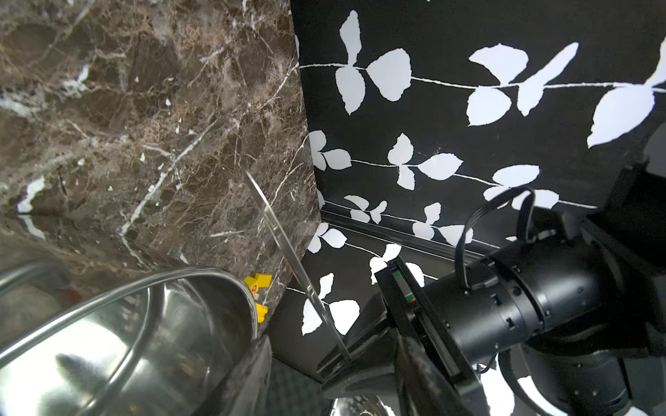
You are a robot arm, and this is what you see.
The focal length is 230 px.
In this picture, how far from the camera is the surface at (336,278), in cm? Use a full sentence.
The surface at (336,278) lies at roughly 78.3 centimeters from the camera.
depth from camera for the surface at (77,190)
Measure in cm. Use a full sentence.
Looking through the camera, the surface at (77,190) is about 22.4 centimeters away.
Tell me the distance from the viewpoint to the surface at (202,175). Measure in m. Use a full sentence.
The surface at (202,175) has a depth from the camera of 0.352 meters.
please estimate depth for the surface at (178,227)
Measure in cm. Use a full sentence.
Looking through the camera, the surface at (178,227) is about 33.5 centimeters away.
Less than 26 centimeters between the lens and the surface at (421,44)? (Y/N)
N
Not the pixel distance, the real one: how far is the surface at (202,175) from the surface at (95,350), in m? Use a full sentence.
The distance of the surface at (202,175) from the surface at (95,350) is about 0.231 meters.
